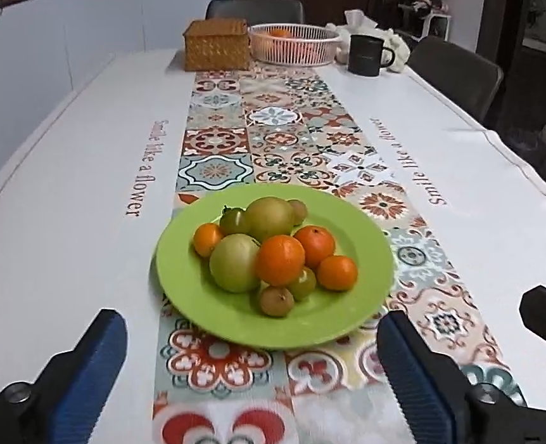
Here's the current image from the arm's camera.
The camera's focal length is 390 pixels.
Figure out whether the surface at (218, 136) or the surface at (275, 64) is nearer the camera. Format: JSON
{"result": "surface at (218, 136)"}

Which one is deeper in the image, the surface at (253, 436) or the surface at (400, 170)? Format: JSON
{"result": "surface at (400, 170)"}

I'd like to know the distance between the surface at (275, 64) and the surface at (30, 19). (Unit: centimetres) Format: JSON
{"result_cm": 115.3}

distance the surface at (466, 250) and the surface at (218, 136)
(Unit: centimetres) Format: JSON
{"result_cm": 39.2}

Find the distance between the surface at (147, 35) and the camera. (Unit: centimetres) Format: JSON
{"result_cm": 174.9}

